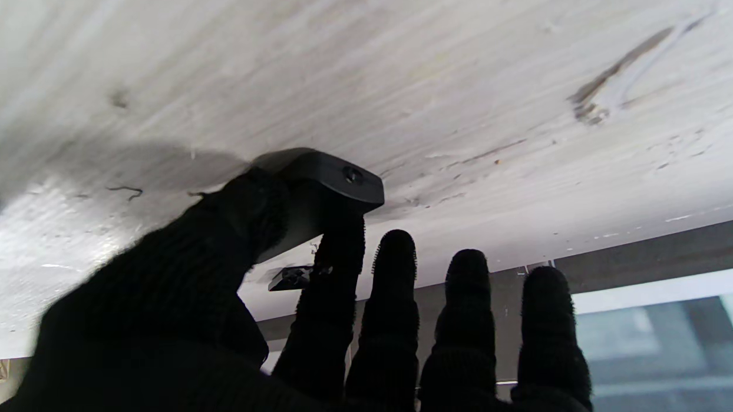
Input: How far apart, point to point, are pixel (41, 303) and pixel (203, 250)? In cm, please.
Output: 27.2 centimeters
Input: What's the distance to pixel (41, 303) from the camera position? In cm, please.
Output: 22.9 centimeters
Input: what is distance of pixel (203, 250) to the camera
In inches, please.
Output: 2.5 inches
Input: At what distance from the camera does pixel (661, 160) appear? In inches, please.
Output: 6.1 inches
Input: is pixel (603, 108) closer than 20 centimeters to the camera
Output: yep
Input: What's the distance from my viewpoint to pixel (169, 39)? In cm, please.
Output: 6.0 centimeters
